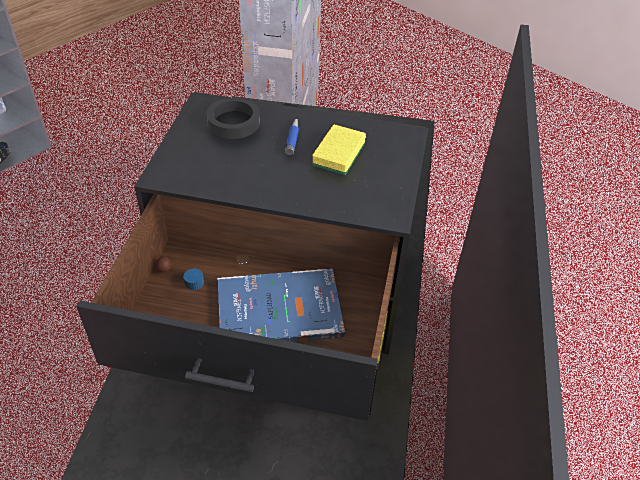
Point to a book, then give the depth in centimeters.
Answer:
(282,305), 120.2 centimeters

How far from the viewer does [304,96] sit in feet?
9.183

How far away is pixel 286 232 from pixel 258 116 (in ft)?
0.764

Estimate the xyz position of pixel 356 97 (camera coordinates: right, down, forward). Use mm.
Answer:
(173, -675, 3236)

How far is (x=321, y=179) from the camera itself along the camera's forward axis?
1.210 m

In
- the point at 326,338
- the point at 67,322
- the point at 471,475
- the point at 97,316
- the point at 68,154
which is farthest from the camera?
the point at 68,154

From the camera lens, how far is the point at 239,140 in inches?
50.39

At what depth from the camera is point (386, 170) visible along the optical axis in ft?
4.042

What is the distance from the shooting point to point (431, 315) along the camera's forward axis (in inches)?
92.55

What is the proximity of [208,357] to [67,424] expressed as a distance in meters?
1.209

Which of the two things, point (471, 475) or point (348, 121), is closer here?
point (348, 121)

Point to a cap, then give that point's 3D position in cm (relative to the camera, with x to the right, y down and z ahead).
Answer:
(193, 279), at (-22.8, 7.1, 123.3)

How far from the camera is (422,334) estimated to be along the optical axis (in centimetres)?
229.4

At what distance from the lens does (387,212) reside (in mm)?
1156

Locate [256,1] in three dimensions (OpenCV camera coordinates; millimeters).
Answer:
(-209, -784, 2245)

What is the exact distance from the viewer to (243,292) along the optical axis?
122.0cm

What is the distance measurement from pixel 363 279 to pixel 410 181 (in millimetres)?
203

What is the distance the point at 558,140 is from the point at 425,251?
96.3 cm
